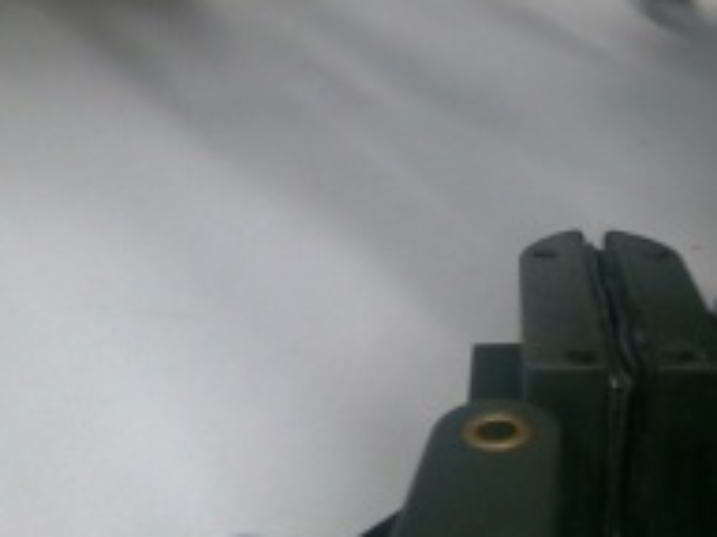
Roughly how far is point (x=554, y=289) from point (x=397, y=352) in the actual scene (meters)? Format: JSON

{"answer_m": 0.051}

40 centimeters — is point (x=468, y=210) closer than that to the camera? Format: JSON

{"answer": true}

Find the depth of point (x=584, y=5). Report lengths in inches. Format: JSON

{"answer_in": 6.6}

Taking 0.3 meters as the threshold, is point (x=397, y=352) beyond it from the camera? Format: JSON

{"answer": false}

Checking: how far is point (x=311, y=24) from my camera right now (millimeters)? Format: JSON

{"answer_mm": 176}

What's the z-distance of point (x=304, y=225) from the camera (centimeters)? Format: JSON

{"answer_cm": 14.7}

